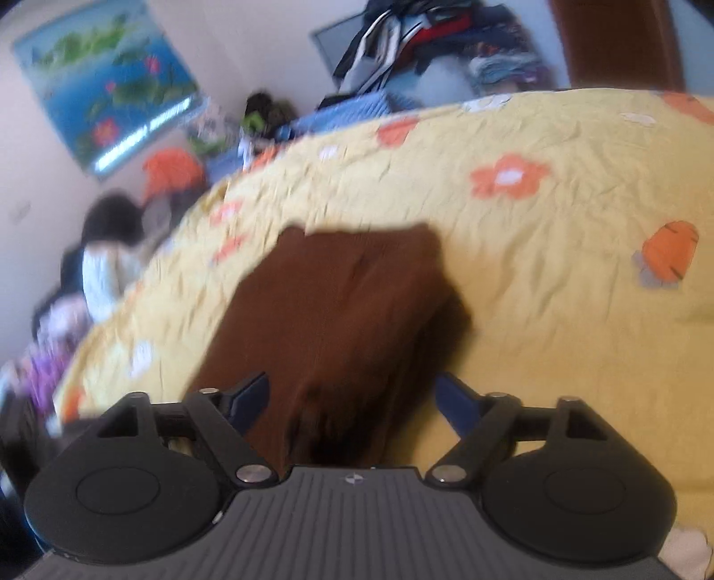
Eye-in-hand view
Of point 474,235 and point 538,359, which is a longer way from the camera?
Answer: Point 474,235, I'd say.
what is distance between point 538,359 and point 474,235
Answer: Estimated: 14.4 cm.
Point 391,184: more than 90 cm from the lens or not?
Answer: No.
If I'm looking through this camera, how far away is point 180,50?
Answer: It's roughly 188.0 cm from the lens.
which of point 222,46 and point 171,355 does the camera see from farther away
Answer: Point 222,46 sits farther back.
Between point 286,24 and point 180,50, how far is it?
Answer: About 91.8 cm.
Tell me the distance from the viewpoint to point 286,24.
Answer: Approximately 192.4 cm.
